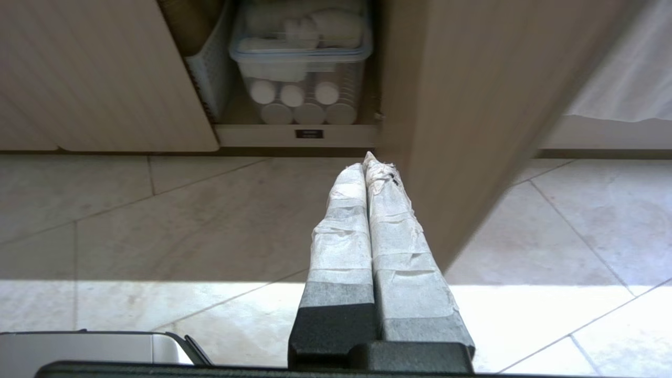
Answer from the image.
For the spot at pixel (323, 171) versus the spot at pixel (69, 40), closer to the camera is the spot at pixel (69, 40).
In the real scene, the spot at pixel (156, 23) and the spot at pixel (158, 316) are separated by 57.7cm, point to point.
The range from the camera to the spot at pixel (156, 23) is 59.4cm.
The camera's distance to the spot at pixel (158, 316) comes out to 70.3cm.
The spot at pixel (153, 158) lies at a distance from the spot at pixel (54, 157) of about 28.5cm.
